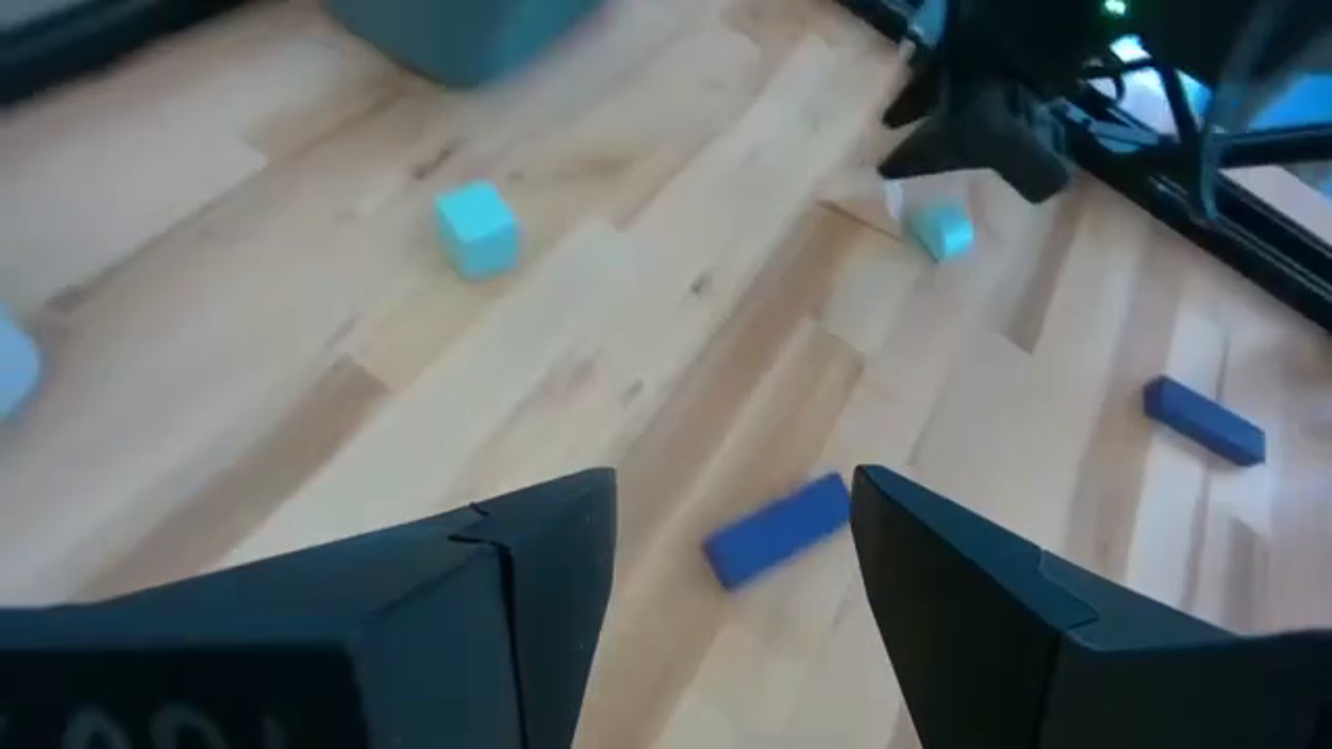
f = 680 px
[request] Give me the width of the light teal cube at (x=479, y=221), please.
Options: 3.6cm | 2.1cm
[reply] 3.6cm
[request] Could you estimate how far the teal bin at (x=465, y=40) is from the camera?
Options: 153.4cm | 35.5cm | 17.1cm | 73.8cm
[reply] 35.5cm
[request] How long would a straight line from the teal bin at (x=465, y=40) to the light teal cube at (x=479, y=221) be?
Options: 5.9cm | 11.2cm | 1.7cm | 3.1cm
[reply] 11.2cm
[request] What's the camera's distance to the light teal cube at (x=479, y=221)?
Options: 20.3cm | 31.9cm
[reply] 31.9cm
